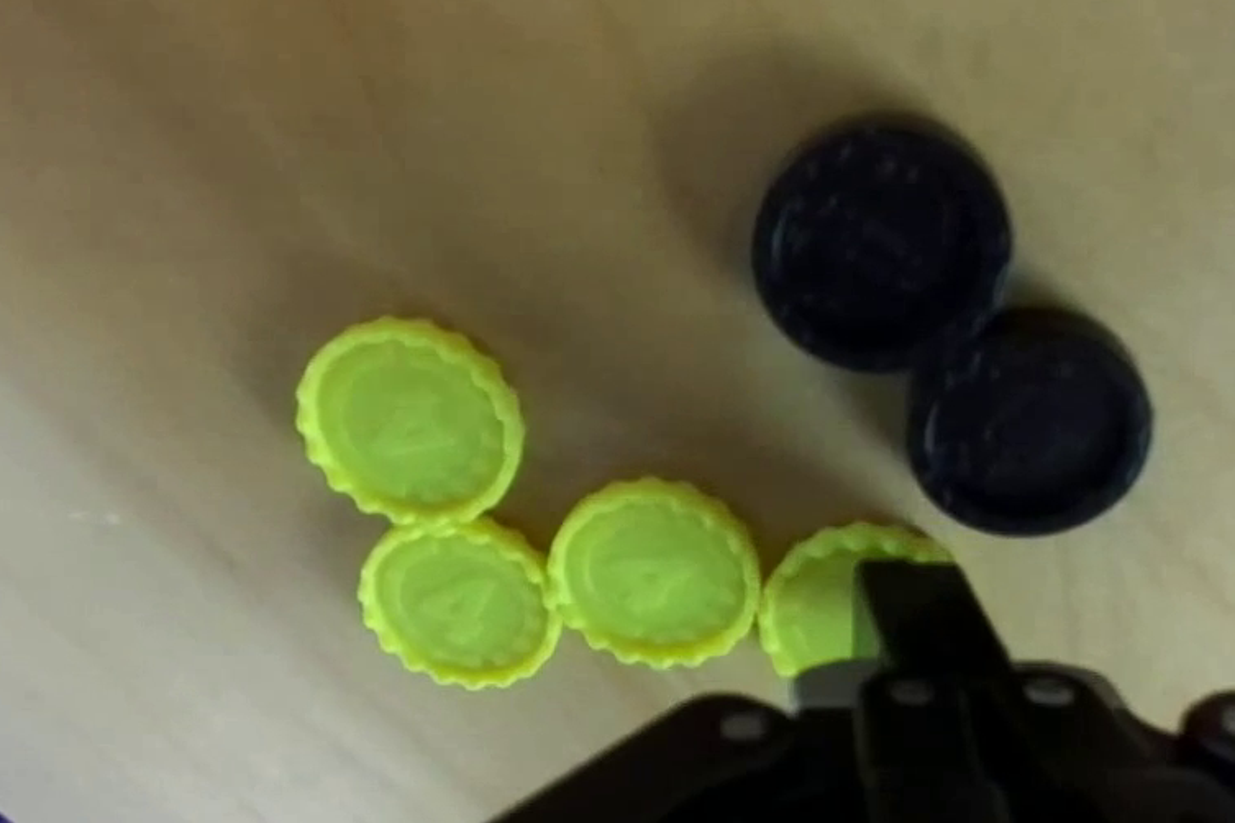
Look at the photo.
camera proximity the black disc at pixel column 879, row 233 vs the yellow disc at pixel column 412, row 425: The black disc.
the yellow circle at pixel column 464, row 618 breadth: 30 mm.
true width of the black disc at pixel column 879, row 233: 30 mm.
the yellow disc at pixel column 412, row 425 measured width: 32 mm.
